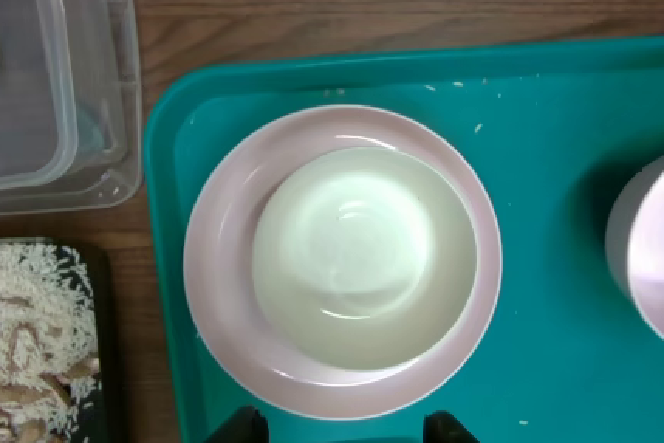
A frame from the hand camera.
(1) Does pushing the gripper 3.6 inches ahead make its fingertips overshoot the pale round plate located at x=311, y=389?
Solution: no
(2) For horizontal alignment with the stationary gripper, must the pale round plate located at x=311, y=389 be moved to the left?
Solution: no
